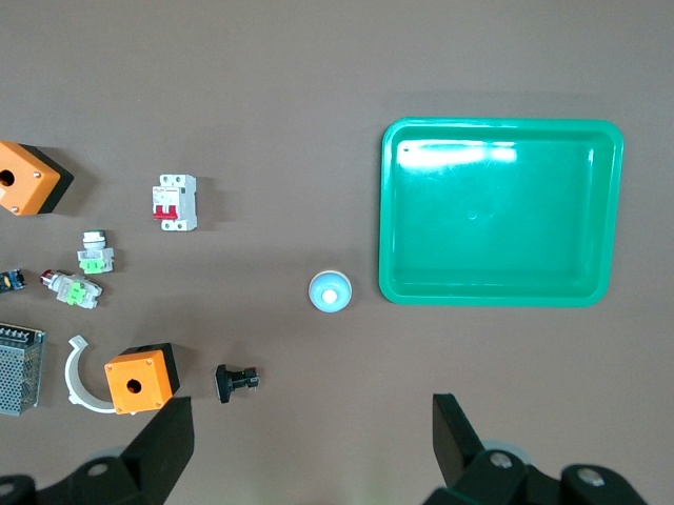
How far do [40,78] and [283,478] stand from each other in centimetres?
72.0

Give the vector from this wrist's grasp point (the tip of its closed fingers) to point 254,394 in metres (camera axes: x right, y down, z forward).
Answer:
(-0.126, 0.165, 0.488)

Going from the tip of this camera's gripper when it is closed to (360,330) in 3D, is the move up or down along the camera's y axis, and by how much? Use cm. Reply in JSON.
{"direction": "down", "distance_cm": 5.9}

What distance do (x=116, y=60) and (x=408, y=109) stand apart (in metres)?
0.425

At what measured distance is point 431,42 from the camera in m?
0.569

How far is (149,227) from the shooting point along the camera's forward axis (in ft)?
2.018

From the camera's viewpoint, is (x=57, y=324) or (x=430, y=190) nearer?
(x=430, y=190)

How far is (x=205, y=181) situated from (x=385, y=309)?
333mm

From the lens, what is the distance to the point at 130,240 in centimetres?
61.8

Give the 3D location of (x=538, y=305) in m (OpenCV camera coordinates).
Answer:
(0.293, 0.076, 0.597)

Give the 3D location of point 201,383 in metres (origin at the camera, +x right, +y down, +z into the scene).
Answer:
(-0.221, 0.208, 0.651)

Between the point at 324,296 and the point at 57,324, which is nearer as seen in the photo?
the point at 324,296

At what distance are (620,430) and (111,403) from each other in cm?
82.4

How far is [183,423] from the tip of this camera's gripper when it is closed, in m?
0.049

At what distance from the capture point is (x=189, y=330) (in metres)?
0.638

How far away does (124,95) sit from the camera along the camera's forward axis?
0.586 meters

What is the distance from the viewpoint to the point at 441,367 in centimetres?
64.0

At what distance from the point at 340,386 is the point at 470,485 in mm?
577

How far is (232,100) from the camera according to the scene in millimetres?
585

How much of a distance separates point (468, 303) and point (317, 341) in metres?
0.235

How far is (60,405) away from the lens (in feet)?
2.163

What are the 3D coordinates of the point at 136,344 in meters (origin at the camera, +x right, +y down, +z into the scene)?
(-0.322, 0.144, 0.643)

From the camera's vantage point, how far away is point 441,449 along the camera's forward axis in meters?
0.136

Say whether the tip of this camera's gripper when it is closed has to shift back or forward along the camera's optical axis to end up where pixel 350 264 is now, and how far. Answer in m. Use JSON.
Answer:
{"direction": "forward", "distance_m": 0.454}
